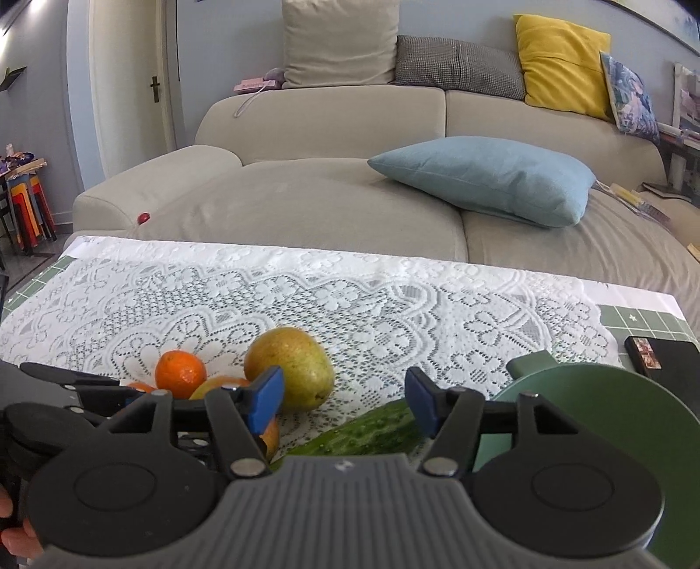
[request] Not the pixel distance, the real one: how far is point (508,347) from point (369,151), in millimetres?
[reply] 927mm.
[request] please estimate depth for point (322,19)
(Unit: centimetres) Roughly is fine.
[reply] 90cm.
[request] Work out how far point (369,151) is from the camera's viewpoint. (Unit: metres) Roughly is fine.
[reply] 1.04m.
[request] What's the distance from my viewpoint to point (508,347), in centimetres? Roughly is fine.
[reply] 29cm.
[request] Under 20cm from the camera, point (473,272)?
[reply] No.
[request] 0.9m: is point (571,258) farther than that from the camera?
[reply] No.
